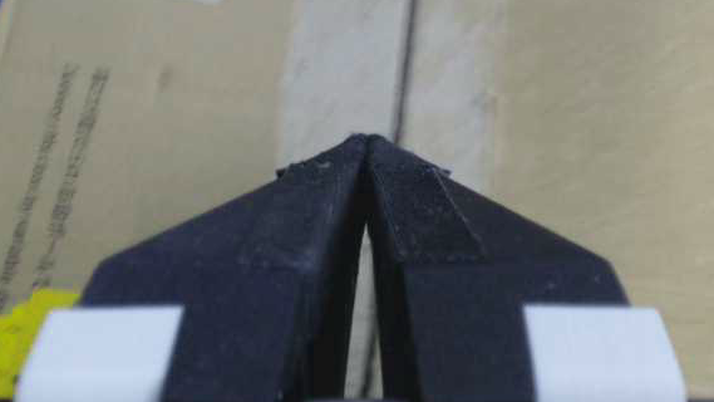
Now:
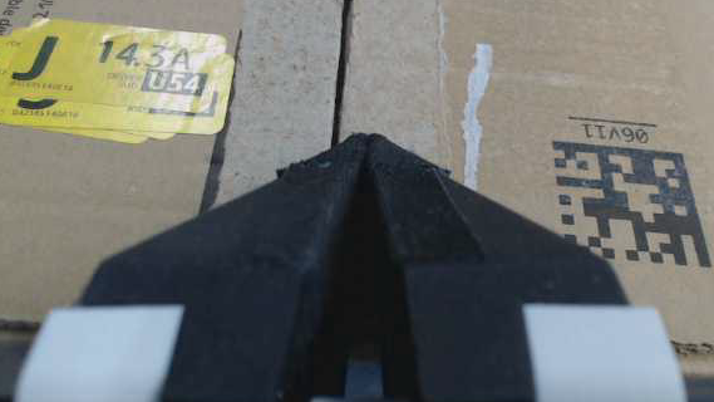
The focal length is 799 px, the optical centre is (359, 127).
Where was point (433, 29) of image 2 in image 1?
hidden
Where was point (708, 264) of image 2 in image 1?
out of view
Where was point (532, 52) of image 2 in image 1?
hidden
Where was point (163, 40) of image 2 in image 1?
hidden
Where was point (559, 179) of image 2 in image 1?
out of view
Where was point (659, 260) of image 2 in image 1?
out of view
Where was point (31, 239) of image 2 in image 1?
out of view
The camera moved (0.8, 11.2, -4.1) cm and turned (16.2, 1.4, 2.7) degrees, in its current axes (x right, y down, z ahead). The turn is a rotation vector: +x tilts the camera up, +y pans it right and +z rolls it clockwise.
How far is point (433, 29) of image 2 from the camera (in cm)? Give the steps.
Same point in image 1: hidden, so can't triangulate
Depth by eye ≈ 19.9 cm
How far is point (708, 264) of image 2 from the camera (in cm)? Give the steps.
Same point in image 1: out of view, so can't triangulate
Depth by eye ≈ 17.6 cm
